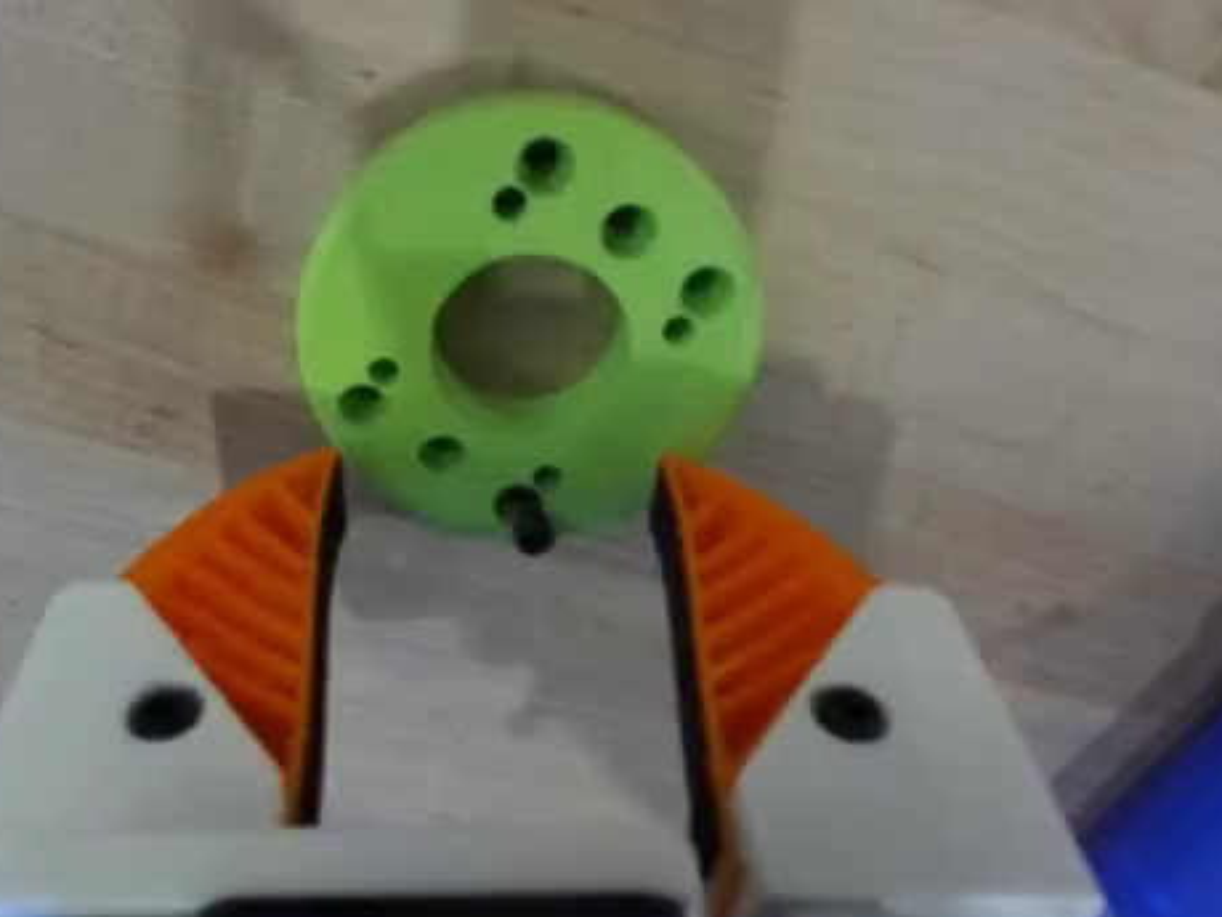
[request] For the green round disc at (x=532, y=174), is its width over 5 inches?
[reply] no
